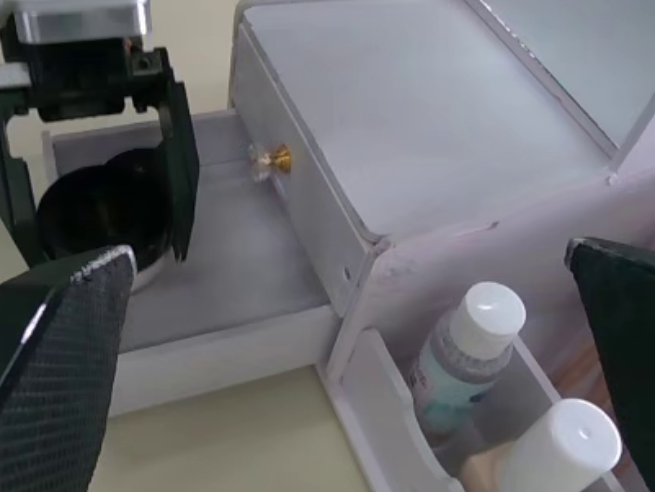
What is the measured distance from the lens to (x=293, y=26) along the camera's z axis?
31.0 cm

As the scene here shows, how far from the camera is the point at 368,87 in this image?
293mm

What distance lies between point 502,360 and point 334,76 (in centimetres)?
14.4

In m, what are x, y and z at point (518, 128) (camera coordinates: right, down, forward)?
(0.087, -0.054, 0.295)

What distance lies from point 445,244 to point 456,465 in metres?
0.099

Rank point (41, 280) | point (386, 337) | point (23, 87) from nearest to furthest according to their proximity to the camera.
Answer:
point (41, 280), point (23, 87), point (386, 337)

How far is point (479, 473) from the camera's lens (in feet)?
0.800

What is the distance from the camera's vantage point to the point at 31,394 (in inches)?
2.52

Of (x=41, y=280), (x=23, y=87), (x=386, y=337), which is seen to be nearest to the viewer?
(x=41, y=280)

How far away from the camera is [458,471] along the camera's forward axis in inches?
10.96

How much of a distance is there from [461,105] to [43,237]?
19.4cm

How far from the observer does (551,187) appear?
0.270 metres

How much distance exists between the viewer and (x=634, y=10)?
0.367 metres

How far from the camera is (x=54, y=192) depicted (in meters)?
0.279

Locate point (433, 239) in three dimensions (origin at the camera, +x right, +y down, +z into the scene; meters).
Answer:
(0.039, -0.003, 0.244)

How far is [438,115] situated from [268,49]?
0.276 feet

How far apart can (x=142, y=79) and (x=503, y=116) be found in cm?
16.3

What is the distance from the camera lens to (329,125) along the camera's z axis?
0.887 feet

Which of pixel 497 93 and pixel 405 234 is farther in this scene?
pixel 497 93

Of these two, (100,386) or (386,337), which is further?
(386,337)

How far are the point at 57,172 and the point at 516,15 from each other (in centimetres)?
25.3

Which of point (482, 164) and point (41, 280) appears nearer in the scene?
point (41, 280)

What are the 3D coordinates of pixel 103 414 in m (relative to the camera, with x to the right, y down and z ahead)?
(-0.031, 0.023, 0.087)
